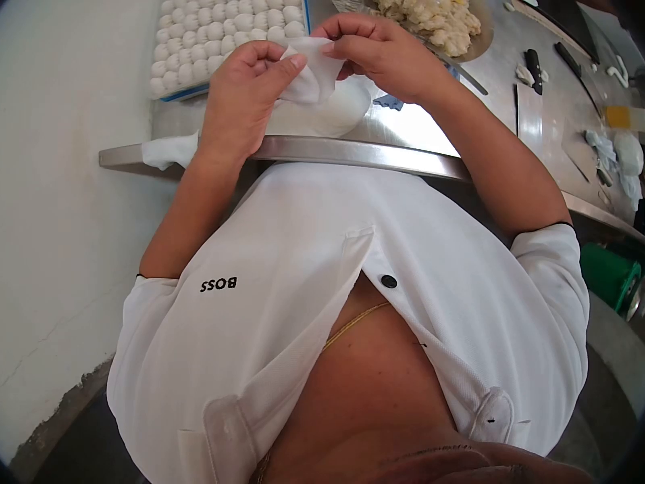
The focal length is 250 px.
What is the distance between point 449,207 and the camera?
0.745ft

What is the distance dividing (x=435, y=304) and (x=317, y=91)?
232mm

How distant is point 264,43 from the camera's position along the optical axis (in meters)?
0.176

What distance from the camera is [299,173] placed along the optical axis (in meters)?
0.266

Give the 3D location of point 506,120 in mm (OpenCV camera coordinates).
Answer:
(387, -242, 359)

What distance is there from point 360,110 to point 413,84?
23.9 centimetres

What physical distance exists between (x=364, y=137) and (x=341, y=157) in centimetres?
14.9

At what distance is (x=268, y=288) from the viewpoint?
158 millimetres

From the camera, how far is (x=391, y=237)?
0.181m

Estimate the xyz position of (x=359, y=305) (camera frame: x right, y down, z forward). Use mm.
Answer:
(25, 43, 161)

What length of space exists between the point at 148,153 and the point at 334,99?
1.033 feet

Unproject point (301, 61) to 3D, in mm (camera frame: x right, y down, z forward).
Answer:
(-17, -166, 184)

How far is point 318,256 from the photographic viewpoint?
0.175 m

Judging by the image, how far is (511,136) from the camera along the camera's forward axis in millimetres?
182

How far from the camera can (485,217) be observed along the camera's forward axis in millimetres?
273

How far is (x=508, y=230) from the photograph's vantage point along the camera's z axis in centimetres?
23.1
